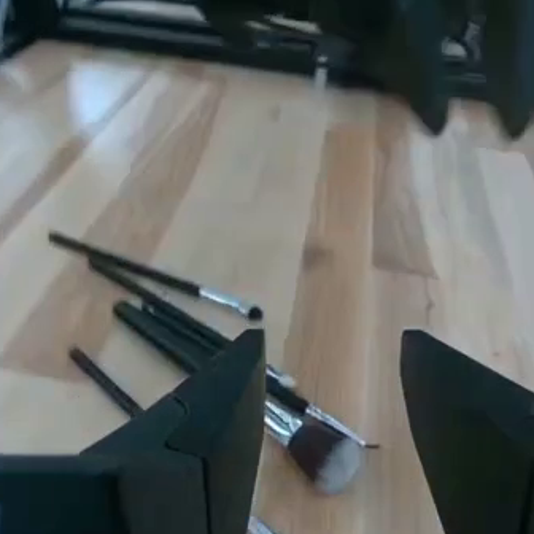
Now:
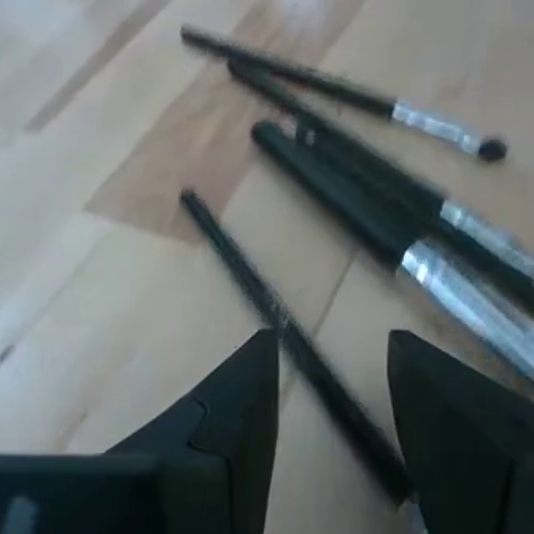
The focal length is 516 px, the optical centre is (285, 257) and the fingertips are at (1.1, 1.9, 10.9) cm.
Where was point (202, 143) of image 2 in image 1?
[77, 315]
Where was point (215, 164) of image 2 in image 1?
[88, 329]
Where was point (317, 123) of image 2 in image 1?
[153, 300]
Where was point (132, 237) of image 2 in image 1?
[37, 382]
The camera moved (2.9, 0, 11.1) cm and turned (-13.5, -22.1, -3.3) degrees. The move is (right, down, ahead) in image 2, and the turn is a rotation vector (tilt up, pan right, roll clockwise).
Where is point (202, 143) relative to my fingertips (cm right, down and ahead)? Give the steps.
In image 1: (77, 315)
Lens distortion: small
Without the rotation = (77, 315) rotated by (13.5, 22.1, 3.3) degrees = (287, 186)
Parallax in x = 287 - 202 = 85 px
Pixels from centre = 287 - 285 = 2 px
Depth = (focal length × move right - pixels from centre × move ahead) / parallax = (516 × 2.9 - 2 × 11.1) / 85 = (1496.4 - 22.2) / 85 = 1474.2 / 85 = 17.3 cm
Right of the camera = (x - centre x) × depth / focal length = (202 - 285) × 17.3 / 516 = -2.8 cm
Down from the camera = (y - centre y) × depth / focal length = (143 - 257) × 17.3 / 516 = -3.8 cm
Offset = (right, down, depth) - fingertips = (-2.8, -3.8, 17.3) - (1.1, 1.9, 10.9) = (-3.9, -5.7, 6.4) cm
Between the fingers? no
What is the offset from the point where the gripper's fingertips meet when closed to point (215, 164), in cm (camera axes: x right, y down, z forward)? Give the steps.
In image 1: (88, 329)
Lens distortion: small
Without the rotation = (88, 329) rotated by (13.5, 22.1, 3.3) degrees = (297, 200)
Parallax in x = 297 - 215 = 82 px
Pixels from centre = 297 - 285 = 12 px
Depth = (focal length × move right - pixels from centre × move ahead) / parallax = (516 × 2.9 - 12 × 11.1) / 82 = (1496.4 - 133.2) / 82 = 1363.2 / 82 = 16.6 cm
Right of the camera = (x - centre x) × depth / focal length = (215 - 285) × 16.6 / 516 = -2.3 cm
Down from the camera = (y - centre y) × depth / focal length = (164 - 257) × 16.6 / 516 = -3.0 cm
Offset = (right, down, depth) - fingertips = (-2.3, -3.0, 16.6) - (1.1, 1.9, 10.9) = (-3.4, -4.9, 5.7) cm
Between the fingers? no
